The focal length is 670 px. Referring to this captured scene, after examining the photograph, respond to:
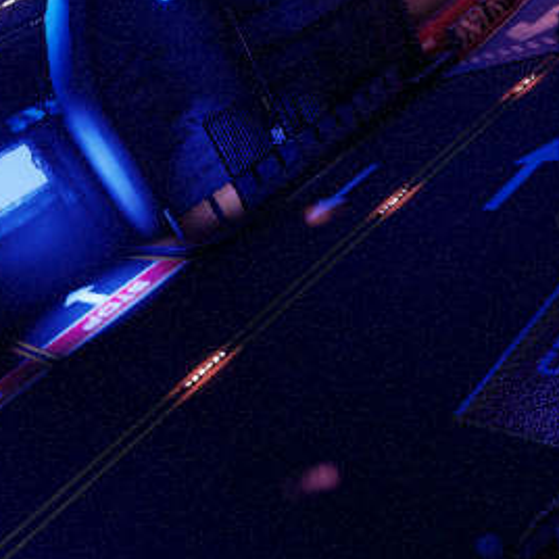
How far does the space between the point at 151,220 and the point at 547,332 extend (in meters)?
15.7

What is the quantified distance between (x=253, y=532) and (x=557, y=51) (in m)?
17.4

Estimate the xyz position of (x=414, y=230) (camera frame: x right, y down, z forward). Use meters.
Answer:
(2.90, -1.00, 14.13)

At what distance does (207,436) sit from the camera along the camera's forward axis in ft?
36.3

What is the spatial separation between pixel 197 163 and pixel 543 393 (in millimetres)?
17510

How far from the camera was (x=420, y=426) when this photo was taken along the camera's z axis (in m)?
8.76

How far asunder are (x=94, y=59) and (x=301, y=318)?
12748 mm

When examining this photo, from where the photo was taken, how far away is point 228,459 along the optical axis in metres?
10.2

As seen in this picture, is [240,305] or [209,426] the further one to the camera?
[240,305]

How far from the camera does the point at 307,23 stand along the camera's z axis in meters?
21.6

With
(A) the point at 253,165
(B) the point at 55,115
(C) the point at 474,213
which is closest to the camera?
(C) the point at 474,213

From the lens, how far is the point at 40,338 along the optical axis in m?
19.8

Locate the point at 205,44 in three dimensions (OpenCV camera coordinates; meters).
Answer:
(-2.44, -7.93, 23.72)

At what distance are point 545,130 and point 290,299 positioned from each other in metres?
7.19

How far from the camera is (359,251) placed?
572 inches

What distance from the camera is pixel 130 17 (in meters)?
22.1

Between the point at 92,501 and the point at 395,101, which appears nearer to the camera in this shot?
the point at 92,501

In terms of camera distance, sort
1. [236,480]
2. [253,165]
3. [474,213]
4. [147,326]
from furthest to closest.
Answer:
[253,165], [147,326], [474,213], [236,480]

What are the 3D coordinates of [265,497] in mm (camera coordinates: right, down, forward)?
(-166, 3028, 9030)

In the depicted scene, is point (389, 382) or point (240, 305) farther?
point (240, 305)

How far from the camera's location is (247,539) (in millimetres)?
8498

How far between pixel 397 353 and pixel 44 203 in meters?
16.1

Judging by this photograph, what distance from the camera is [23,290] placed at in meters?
22.9
